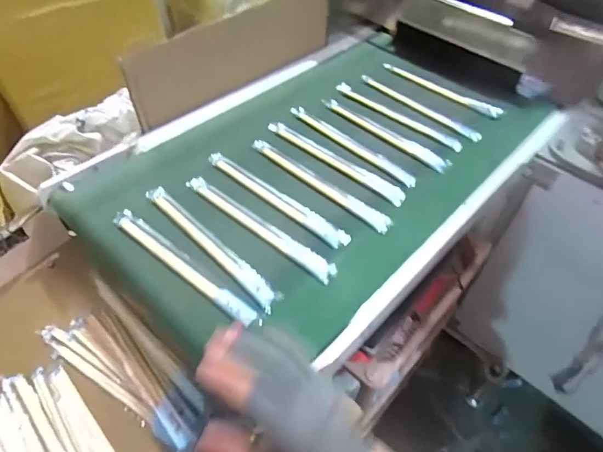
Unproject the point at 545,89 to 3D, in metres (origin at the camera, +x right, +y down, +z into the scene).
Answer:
(0.425, -0.239, 0.750)

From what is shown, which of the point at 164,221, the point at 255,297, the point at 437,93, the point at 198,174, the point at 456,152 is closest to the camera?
the point at 255,297

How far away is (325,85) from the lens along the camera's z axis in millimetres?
728

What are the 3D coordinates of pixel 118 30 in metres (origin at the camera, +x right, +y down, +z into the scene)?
(-0.445, -0.474, 1.044)

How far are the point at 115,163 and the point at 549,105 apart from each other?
2.316 ft

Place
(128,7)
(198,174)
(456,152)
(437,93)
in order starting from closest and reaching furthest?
1. (198,174)
2. (456,152)
3. (437,93)
4. (128,7)

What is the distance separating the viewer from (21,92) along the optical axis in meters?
0.977

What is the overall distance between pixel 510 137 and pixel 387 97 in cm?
20.5

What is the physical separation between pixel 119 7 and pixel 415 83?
73.2 centimetres

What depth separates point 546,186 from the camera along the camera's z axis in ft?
2.148

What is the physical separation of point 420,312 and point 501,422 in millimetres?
592

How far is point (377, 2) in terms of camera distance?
84.5 centimetres

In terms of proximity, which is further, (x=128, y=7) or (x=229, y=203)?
(x=128, y=7)

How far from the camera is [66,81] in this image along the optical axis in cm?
103.4

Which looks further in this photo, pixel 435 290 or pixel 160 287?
pixel 435 290

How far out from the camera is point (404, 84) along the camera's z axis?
75.8 cm

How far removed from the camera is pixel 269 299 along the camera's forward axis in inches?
17.79

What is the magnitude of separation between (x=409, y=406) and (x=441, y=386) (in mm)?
91

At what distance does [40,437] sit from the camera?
453 millimetres

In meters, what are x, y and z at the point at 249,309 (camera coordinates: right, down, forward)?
(-0.053, 0.086, 0.443)

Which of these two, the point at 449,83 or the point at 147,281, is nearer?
the point at 147,281

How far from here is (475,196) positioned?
22.79 inches

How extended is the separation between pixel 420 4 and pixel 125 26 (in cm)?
70.1
